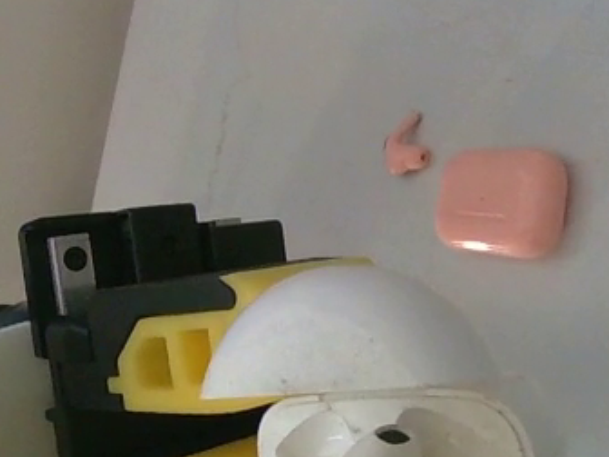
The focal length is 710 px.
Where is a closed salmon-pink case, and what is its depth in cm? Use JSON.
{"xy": [502, 202], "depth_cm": 29.0}
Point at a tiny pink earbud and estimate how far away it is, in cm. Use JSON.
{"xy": [406, 151], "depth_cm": 34.6}
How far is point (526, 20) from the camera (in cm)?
30.7
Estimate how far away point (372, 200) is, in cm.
37.7
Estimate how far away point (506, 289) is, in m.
0.308
